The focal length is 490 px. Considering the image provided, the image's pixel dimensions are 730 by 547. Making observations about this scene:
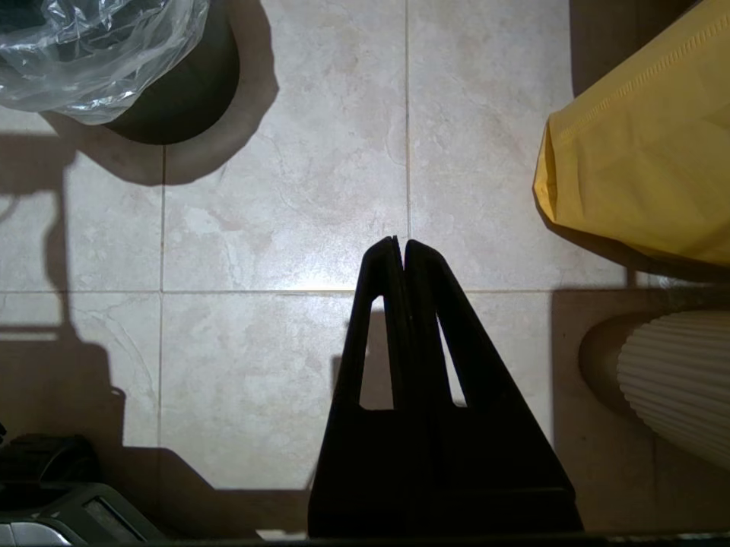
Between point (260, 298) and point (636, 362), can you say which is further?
point (260, 298)

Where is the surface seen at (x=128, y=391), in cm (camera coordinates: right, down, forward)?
(-28.9, 14.4, 59.7)

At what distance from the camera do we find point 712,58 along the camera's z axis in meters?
0.35

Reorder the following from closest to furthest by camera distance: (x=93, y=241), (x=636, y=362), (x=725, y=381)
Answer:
1. (x=725, y=381)
2. (x=636, y=362)
3. (x=93, y=241)

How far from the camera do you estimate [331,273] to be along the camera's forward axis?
2.001 ft

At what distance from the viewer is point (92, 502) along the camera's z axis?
0.39m

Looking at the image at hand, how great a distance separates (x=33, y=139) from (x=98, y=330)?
0.834 feet

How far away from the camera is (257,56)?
62.1 centimetres

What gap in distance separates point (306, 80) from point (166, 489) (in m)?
0.53

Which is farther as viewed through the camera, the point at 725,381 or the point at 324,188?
the point at 324,188

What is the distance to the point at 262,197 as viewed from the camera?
612 mm

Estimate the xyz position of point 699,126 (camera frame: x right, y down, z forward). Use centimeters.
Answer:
(25.7, -11.3, 37.2)

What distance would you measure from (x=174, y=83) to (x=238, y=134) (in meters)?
0.15

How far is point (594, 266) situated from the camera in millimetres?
622

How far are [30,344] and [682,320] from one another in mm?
734

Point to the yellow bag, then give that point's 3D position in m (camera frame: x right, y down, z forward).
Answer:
(709, 144), at (0.264, -0.099, 0.371)

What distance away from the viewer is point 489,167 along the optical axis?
0.62 metres

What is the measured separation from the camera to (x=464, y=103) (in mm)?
619
